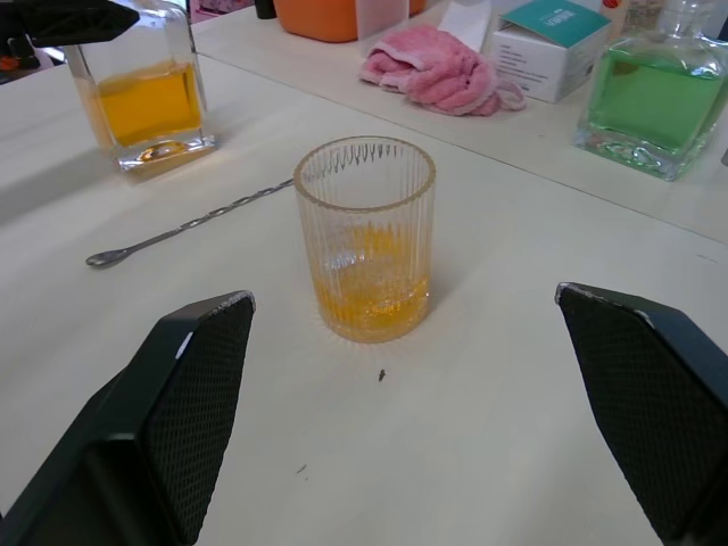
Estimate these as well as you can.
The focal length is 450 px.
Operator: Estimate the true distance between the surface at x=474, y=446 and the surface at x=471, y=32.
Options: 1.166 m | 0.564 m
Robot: 0.564 m
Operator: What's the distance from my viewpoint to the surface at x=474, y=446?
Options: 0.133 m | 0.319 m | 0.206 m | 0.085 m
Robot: 0.206 m
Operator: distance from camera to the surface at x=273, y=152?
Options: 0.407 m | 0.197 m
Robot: 0.407 m
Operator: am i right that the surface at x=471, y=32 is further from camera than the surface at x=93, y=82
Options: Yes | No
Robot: Yes
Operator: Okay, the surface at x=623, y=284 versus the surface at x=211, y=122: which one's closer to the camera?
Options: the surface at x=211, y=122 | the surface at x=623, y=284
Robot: the surface at x=623, y=284
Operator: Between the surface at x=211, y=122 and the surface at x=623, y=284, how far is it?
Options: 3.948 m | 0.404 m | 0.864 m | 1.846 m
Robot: 0.404 m
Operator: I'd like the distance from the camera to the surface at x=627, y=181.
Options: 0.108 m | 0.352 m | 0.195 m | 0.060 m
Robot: 0.352 m
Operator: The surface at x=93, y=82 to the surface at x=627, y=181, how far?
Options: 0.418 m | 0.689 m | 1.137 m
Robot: 0.418 m
